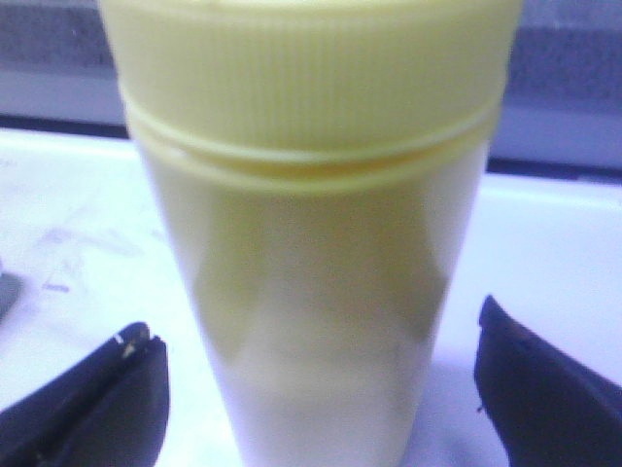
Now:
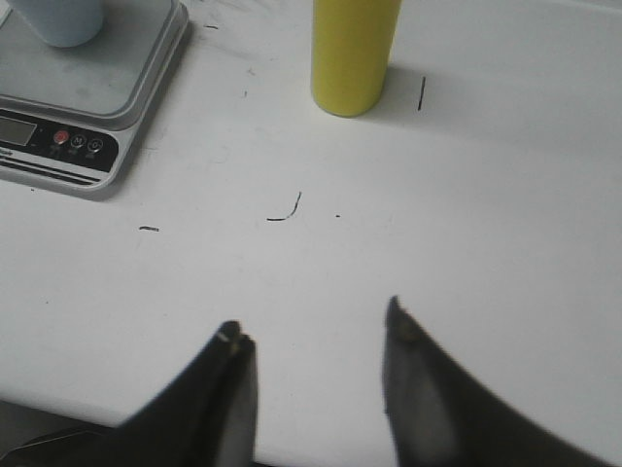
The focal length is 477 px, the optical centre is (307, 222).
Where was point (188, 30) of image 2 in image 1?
[7, 298]
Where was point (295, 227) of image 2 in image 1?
out of view
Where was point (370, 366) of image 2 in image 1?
out of view
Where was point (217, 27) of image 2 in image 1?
[68, 288]
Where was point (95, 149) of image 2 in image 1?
out of view
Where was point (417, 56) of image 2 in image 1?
[471, 341]
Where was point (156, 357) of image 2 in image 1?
out of view
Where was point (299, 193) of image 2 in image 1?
out of view
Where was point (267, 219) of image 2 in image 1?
out of view
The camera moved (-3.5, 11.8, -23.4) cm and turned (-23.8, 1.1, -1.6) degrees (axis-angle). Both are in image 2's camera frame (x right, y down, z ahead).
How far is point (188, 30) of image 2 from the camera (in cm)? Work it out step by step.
In image 1: (7, 298)
Lens distortion: small
Corrected for the turn = (7, 298) rotated by (23.8, -1.1, 1.6) degrees = (-13, 87)
Parallax in x = -13 - 188 = -201 px
Pixels from centre = -13 - 307 = -320 px
Depth = (focal length * move right - pixels from centre * move ahead) / parallax = (477 * (-3.5) - (-320) * (-23.4)) / (-201) = (-1669.5 - 7488) / (-201) = -9157.5 / (-201) = 45.6 cm
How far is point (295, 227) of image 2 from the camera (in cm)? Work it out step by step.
In image 1: out of view, so can't triangulate
Depth by eye: about 37.6 cm
